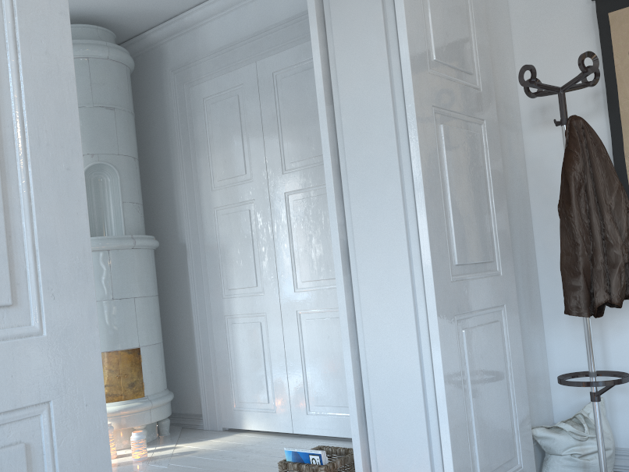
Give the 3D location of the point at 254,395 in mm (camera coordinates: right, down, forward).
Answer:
(-382, 1024, 4378)

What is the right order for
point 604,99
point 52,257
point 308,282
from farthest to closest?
point 308,282 > point 604,99 > point 52,257

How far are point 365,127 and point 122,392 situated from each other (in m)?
2.61

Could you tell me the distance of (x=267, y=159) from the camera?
4.29 m

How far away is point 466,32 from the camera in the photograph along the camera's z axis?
269cm

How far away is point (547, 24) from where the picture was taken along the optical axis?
3189mm

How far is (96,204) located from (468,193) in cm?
272

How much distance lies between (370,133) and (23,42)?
1.41m

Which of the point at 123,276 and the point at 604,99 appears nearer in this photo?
the point at 604,99

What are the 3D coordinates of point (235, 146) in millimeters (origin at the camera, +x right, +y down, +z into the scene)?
(-509, -575, 4454)

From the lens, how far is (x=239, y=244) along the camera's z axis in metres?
4.45

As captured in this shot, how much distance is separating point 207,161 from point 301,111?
0.85 meters

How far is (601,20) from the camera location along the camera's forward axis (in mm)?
3009

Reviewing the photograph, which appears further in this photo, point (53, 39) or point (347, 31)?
point (347, 31)

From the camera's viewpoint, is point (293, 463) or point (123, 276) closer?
point (293, 463)

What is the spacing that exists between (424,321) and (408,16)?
3.32ft

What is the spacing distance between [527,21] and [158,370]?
2962 mm

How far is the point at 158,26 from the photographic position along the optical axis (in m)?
4.82

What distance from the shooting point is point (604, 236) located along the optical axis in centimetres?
256

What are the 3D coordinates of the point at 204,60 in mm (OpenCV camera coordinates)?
(-732, -1161, 4612)

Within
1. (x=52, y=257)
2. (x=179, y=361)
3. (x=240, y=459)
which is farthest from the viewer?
(x=179, y=361)

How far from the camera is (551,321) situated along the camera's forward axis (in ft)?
10.4

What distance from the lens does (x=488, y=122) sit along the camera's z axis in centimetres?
276
